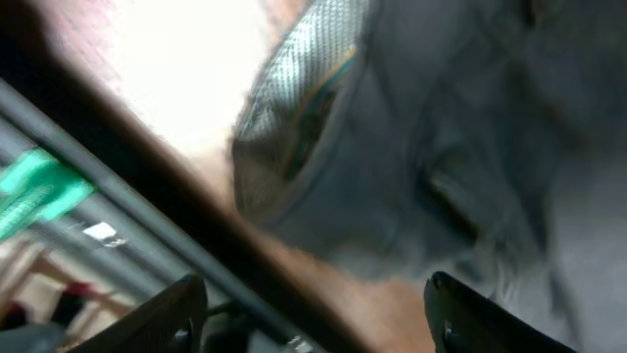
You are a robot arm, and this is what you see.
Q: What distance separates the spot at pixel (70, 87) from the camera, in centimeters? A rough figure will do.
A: 11 centimeters.
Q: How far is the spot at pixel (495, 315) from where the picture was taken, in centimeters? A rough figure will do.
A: 7 centimeters.
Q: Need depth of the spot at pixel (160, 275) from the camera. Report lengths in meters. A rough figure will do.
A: 0.15 meters.
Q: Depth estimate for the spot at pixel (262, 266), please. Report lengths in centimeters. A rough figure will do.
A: 17 centimeters.
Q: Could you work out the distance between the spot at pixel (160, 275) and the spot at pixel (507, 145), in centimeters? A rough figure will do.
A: 16 centimeters.
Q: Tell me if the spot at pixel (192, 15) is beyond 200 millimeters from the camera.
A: No.
